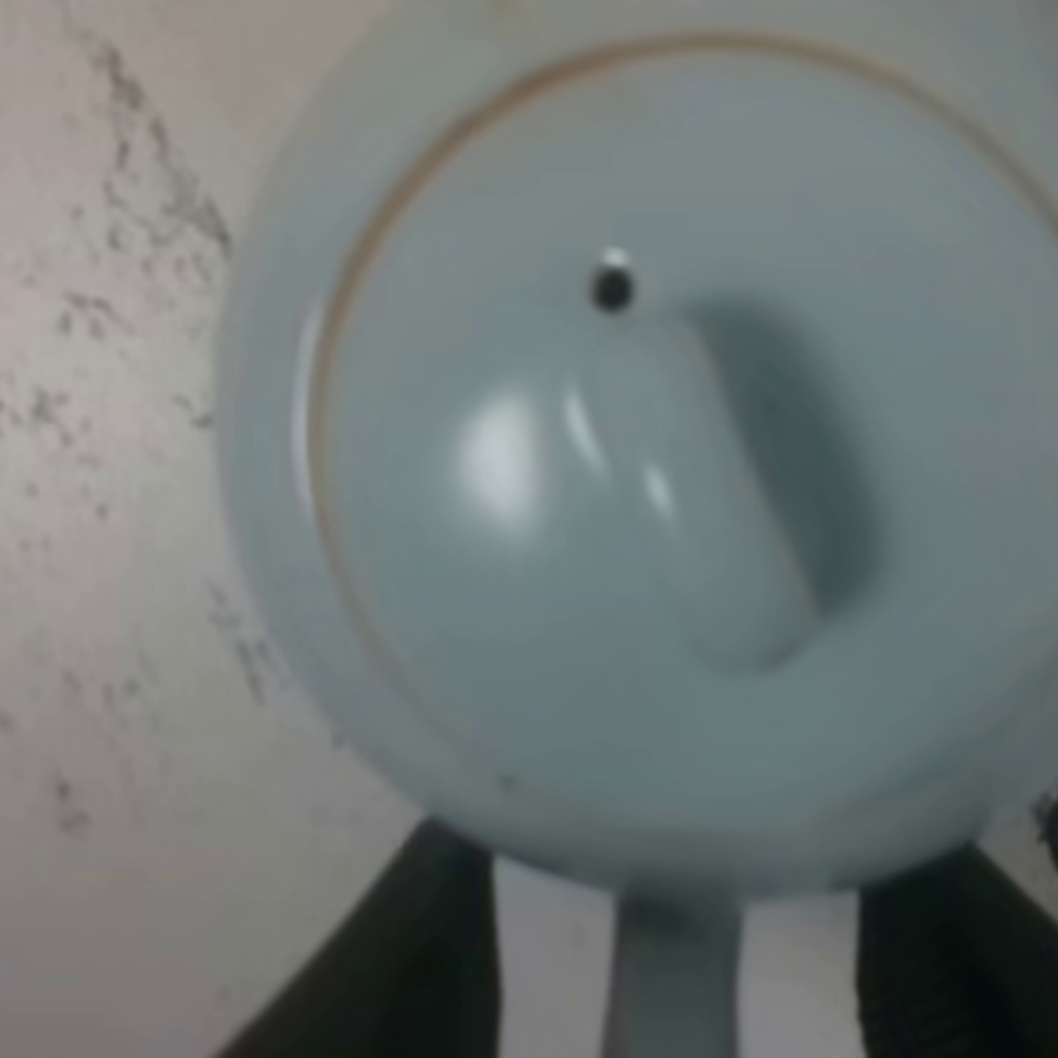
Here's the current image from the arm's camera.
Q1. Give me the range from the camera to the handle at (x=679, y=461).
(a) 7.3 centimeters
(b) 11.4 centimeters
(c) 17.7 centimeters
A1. a

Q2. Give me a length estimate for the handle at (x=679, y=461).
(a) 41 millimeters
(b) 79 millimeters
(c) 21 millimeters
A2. c

